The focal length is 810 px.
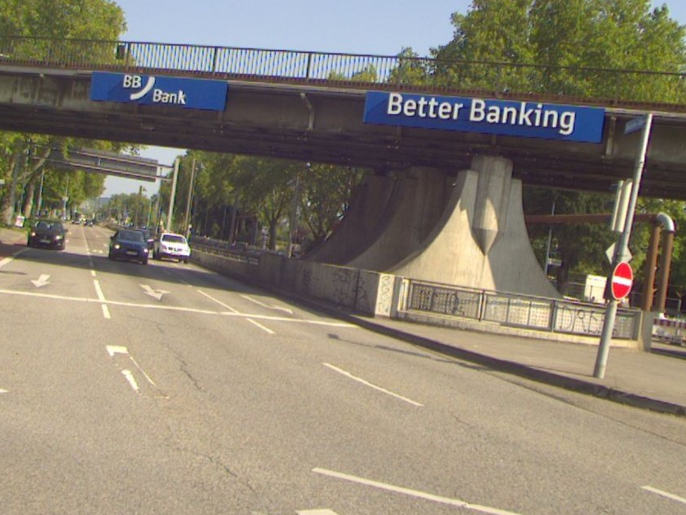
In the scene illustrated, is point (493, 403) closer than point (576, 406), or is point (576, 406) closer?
point (493, 403)

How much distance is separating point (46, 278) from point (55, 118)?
11.0 meters

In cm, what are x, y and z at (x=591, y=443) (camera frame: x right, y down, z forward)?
(257, 185, 850)

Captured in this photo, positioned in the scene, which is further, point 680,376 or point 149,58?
point 149,58

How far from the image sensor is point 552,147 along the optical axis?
77.2 feet

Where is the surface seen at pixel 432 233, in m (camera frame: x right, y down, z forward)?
(3.05, -0.77, 27.73)

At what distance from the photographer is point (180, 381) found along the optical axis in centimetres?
879

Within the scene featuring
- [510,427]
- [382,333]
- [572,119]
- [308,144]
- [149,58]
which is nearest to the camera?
[510,427]

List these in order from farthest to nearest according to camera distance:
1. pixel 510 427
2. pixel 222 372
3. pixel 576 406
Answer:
pixel 576 406, pixel 222 372, pixel 510 427

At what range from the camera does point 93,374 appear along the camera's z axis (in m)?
8.47

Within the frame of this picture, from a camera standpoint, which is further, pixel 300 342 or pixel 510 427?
pixel 300 342

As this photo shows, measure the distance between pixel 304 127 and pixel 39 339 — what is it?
16370 millimetres

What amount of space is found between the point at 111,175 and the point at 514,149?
52.3 m

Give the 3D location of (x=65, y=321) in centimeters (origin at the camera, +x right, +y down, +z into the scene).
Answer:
(-445, 98, 1284)

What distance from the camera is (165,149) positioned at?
1421 inches

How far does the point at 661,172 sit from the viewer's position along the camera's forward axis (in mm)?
24304

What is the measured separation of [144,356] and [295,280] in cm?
1730

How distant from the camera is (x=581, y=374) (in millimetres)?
13577

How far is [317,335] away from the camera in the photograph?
634 inches

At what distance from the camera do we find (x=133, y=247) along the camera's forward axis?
37779mm

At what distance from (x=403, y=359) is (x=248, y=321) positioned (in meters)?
4.23

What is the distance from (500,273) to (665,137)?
227 inches

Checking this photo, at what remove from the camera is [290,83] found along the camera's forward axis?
25.9 meters
